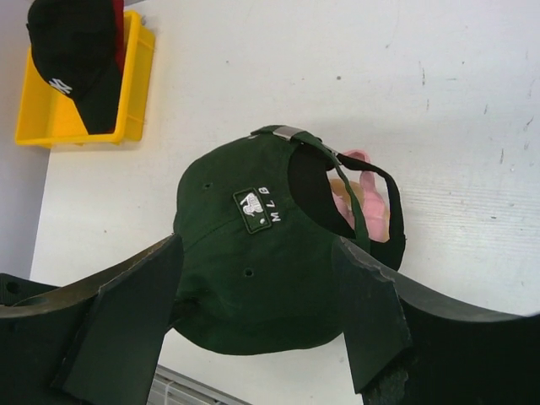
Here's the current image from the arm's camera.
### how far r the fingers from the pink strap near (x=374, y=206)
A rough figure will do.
13 cm

